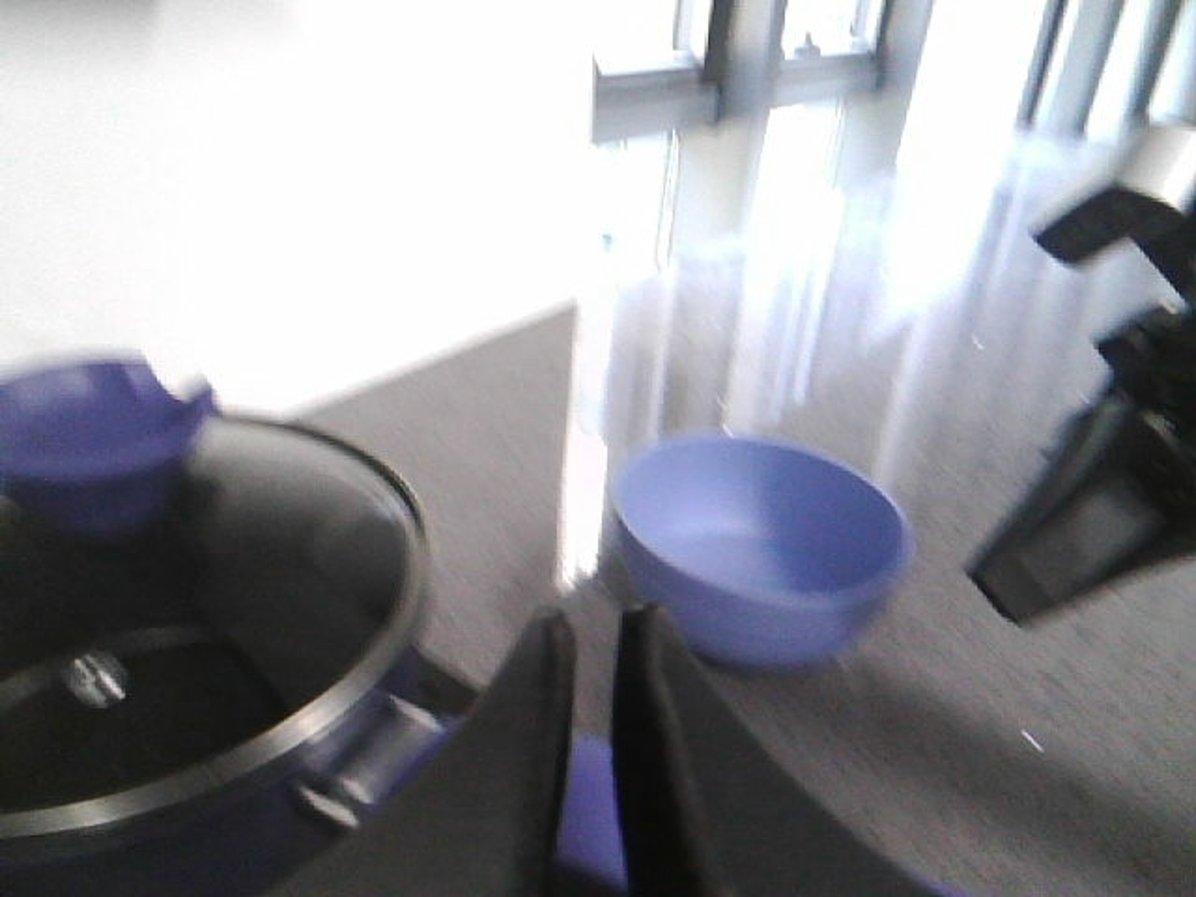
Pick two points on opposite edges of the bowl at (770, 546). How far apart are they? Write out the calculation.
Actual size ≈ 14.3 cm
Opposite edges: (619, 550), (912, 550)
Apparent size = 912 - 619 = 293 px
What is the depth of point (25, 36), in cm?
41.1
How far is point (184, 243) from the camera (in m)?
0.51
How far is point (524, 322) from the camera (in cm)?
79.9
